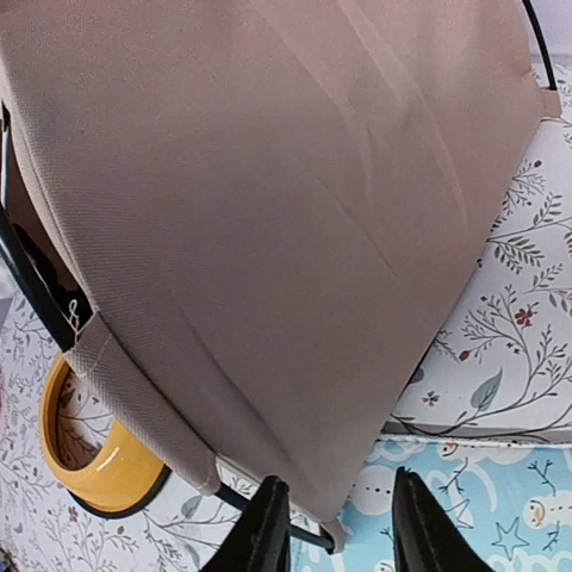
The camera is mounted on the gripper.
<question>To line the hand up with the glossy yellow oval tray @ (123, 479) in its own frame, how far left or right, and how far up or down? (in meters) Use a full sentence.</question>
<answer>To line the gripper up with the glossy yellow oval tray @ (123, 479) in its own frame, it should move 0.184 metres left and 0.189 metres down.</answer>
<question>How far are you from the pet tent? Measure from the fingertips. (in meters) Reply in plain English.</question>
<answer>Straight-line range from the fingertips to the pet tent: 0.065 metres.</answer>
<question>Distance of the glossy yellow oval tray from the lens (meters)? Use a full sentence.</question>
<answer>From where the picture was taken, the glossy yellow oval tray is about 0.290 metres away.</answer>
